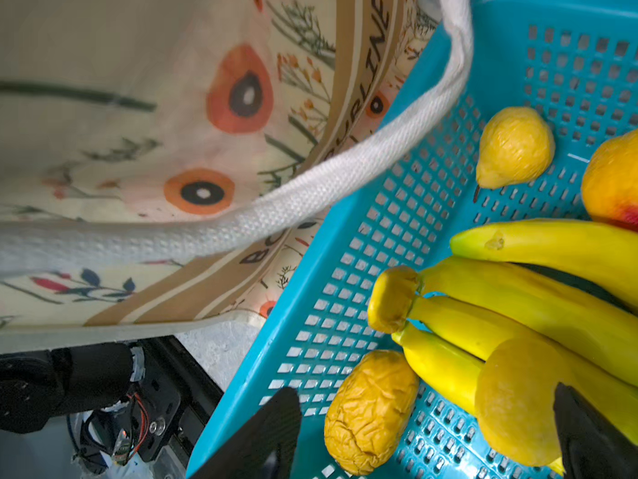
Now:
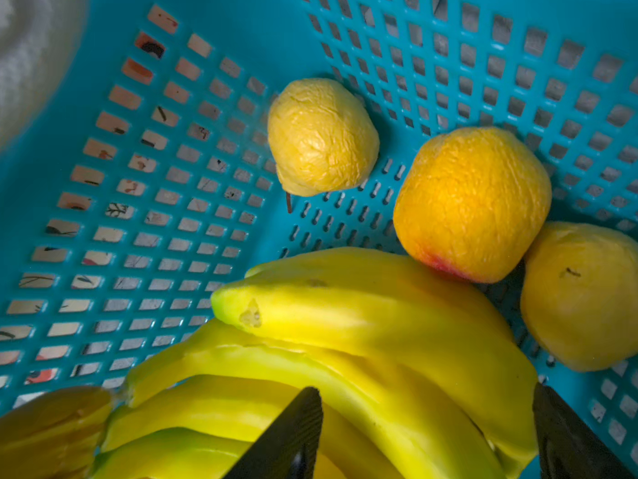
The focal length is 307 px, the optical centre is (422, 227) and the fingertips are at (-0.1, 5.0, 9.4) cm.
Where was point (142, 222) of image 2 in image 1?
[394, 195]
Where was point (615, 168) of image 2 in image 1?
out of view
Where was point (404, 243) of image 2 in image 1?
[593, 206]
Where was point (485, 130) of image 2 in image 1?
out of view
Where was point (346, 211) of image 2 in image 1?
[519, 201]
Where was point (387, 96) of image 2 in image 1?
[566, 117]
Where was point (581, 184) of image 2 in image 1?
out of view
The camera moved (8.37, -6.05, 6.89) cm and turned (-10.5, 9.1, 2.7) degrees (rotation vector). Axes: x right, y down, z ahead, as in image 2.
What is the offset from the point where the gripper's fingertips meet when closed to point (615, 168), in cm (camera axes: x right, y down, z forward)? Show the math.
Same point in image 1: out of view, so can't triangulate
Estimated depth ≈ 11.3 cm
Right of the camera ≈ 7.1 cm
Down from the camera ≈ -2.0 cm
Offset = (right, down, depth) − fingertips = (7.1, -2.0, 11.3) − (-0.1, 5.0, 9.4) = (7.2, -7.0, 1.9) cm
Is that point where the fingertips would close? no
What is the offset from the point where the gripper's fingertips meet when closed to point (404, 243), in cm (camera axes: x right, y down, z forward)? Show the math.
Same point in image 1: (593, 206)
Lens distortion: small
Corrected for the turn = (593, 206) rotated by (10.5, -9.1, -2.7) degrees = (535, 145)
Shift in x = 535 − 404 = 131 px
Pixels from centre = 535 − 422 = 113 px
Depth = (focal length × move right − pixels from centre × move ahead) ÷ shift = (307 × 8.37 − 113 × 6.89) ÷ 131 = (2569.59 − 778.57) ÷ 131 = 1791.02 ÷ 131 = 13.7 cm
Right of the camera = (x − centre x) × depth ÷ focal length = (404 − 422) × 13.7 ÷ 307 = -0.8 cm
Down from the camera = (y − centre y) × depth ÷ focal length = (243 − 227) × 13.7 ÷ 307 = 0.7 cm
Offset = (right, down, depth) − fingertips = (-0.8, 0.7, 13.7) − (-0.1, 5.0, 9.4) = (-0.7, -4.3, 4.3) cm
Is that point where the fingertips would close? no
